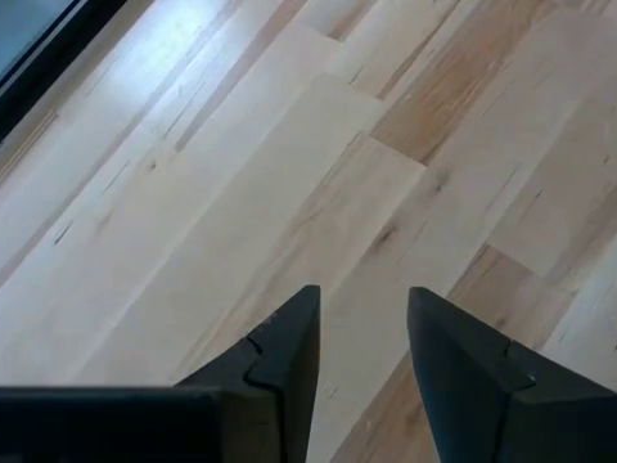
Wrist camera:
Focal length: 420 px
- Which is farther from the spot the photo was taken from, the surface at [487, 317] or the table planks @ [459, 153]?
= table planks @ [459, 153]
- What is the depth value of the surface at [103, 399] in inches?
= 1.4
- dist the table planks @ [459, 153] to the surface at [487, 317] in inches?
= 3.2
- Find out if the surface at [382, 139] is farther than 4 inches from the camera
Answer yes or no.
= Yes
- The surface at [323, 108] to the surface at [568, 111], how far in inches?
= 5.0
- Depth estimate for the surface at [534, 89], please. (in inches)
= 8.1
